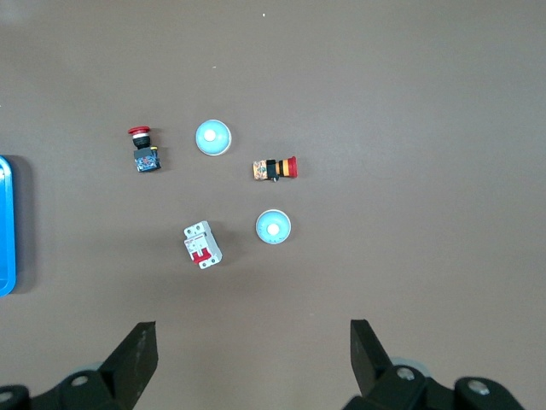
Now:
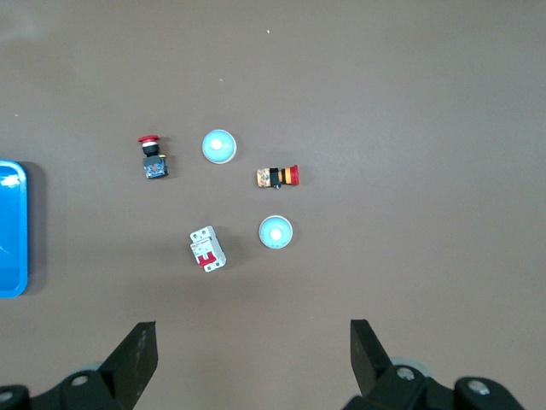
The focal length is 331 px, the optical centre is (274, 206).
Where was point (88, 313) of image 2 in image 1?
[80, 312]
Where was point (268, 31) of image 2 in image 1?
[263, 14]
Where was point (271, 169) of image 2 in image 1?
[268, 161]
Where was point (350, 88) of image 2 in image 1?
[350, 75]
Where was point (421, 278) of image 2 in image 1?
[425, 274]
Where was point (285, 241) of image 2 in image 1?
[283, 236]
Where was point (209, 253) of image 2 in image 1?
[204, 249]
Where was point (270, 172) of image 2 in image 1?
[266, 164]
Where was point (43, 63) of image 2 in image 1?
[26, 51]
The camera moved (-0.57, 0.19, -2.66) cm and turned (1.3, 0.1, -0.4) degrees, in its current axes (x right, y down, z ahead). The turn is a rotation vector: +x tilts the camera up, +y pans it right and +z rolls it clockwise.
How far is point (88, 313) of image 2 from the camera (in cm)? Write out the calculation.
Match in image 1: (80, 312)
Lens distortion: small
Corrected for the turn = (80, 312) rotated by (-1.3, -0.1, 0.4) degrees = (77, 319)
Shift in x = 77 - 88 = -11 px
Pixels from centre = 77 - 274 = -197 px
Depth = (focal length × move right - pixels from centre × move ahead) / shift = (331 × (-0.57) - (-197) × (-2.66)) / (-11) = (-188.67 - 524.02) / (-11) = -712.69 / (-11) = 64.8 cm
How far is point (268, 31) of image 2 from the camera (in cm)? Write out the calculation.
Match in image 1: (263, 14)
Lens distortion: small
Corrected for the turn = (263, 14) rotated by (-1.3, -0.1, 0.4) degrees = (264, 24)
Shift in y = 24 - 31 = -7 px, too small to triangulate
Depth ≈ 62.3 cm
